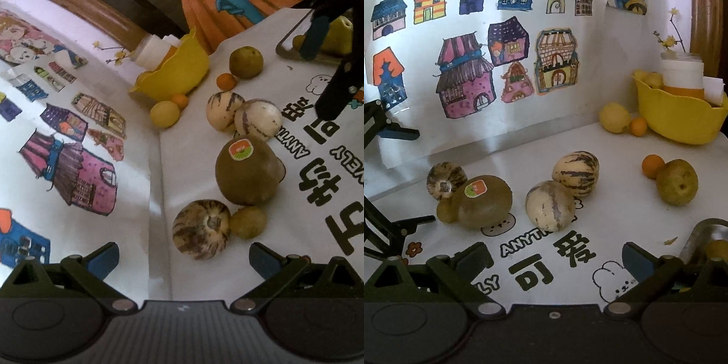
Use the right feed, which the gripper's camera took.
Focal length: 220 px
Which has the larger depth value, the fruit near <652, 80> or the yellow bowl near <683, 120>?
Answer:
fruit
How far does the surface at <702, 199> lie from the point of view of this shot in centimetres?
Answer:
23.5
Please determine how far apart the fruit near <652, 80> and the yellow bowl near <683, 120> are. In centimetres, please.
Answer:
11.4
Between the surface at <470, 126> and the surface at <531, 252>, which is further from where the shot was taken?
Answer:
surface at <470, 126>
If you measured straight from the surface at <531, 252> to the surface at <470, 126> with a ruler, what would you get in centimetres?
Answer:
19.1
